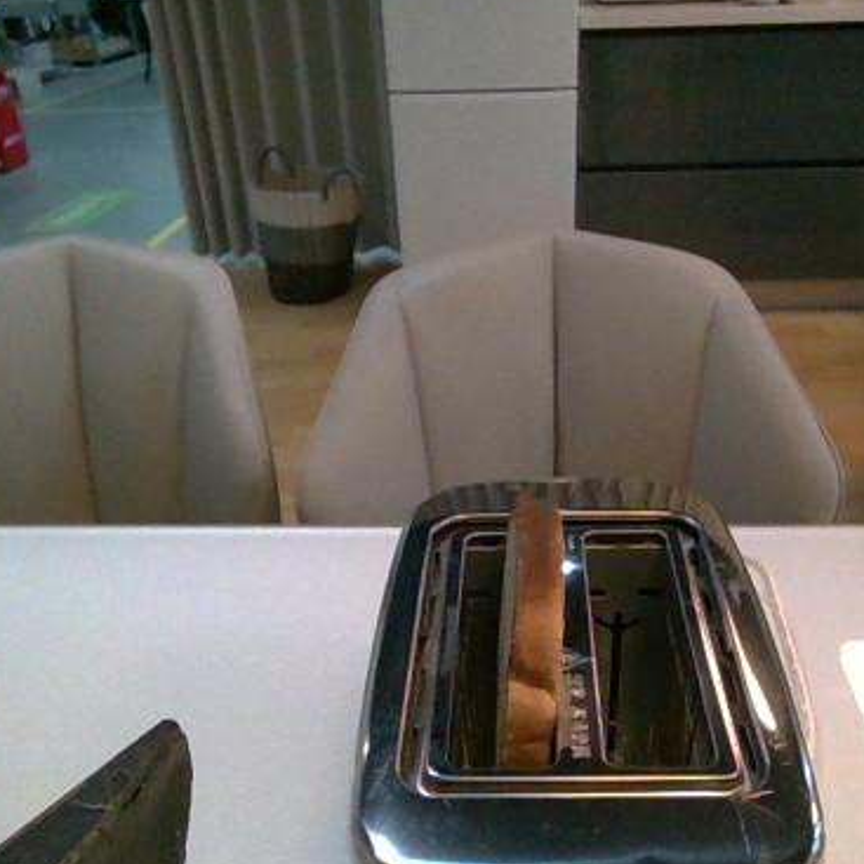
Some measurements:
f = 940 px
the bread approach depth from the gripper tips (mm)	187
